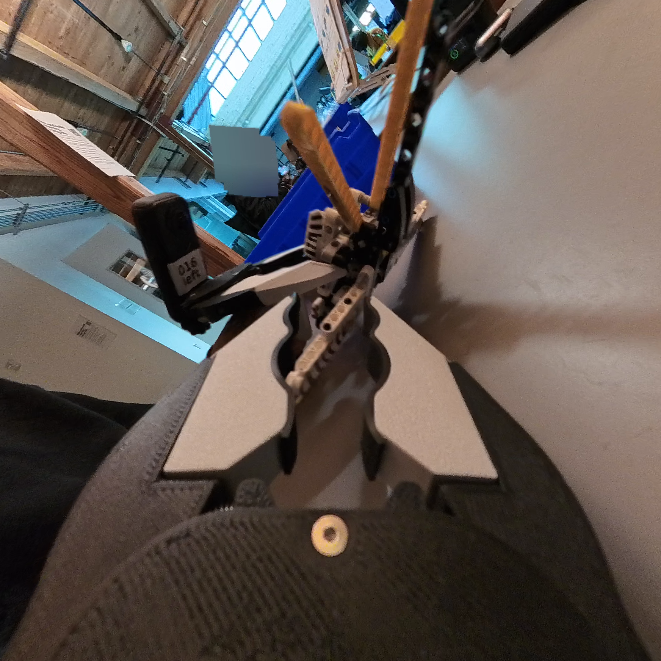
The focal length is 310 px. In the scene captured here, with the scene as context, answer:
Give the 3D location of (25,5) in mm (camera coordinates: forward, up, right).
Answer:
(2376, 2588, -2411)

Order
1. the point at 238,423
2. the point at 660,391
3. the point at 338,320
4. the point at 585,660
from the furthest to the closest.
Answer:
the point at 338,320 > the point at 660,391 > the point at 238,423 > the point at 585,660

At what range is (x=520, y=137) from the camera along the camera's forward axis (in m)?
0.24

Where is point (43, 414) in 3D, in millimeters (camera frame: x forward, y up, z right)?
(320, -86, -297)

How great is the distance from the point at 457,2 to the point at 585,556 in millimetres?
710

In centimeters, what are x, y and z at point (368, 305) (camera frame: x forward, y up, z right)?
(12.2, 1.1, 1.6)

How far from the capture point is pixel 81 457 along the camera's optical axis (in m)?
0.31

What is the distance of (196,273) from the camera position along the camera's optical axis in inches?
11.19

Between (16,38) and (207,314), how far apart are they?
4092mm

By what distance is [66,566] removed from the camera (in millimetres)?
51

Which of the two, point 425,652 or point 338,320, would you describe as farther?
point 338,320

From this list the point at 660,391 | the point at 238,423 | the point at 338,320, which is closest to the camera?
the point at 238,423

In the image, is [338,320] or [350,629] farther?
[338,320]

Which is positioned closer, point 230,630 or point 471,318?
point 230,630

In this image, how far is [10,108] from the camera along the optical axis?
1.36m

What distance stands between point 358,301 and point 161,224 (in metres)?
0.17

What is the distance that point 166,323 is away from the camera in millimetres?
4218

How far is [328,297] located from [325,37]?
4.114ft

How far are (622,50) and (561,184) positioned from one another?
122mm

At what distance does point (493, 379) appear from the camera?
0.476 ft

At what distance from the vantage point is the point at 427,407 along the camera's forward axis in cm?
7.8

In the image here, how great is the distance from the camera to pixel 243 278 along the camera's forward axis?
0.27m

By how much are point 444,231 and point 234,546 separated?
0.26 m
